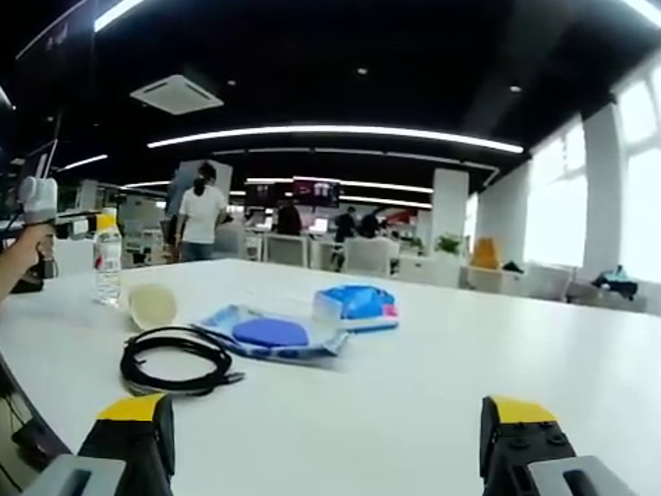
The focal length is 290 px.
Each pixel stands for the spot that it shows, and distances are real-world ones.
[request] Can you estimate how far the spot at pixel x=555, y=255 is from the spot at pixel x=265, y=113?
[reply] 4.26 m
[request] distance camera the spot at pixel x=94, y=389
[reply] 0.19 m
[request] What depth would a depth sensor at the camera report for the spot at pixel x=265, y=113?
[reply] 4.03 m
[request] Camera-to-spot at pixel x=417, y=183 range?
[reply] 5.06 m
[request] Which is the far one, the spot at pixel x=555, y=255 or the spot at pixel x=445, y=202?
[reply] the spot at pixel x=445, y=202
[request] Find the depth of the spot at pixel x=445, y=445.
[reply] 0.19 m
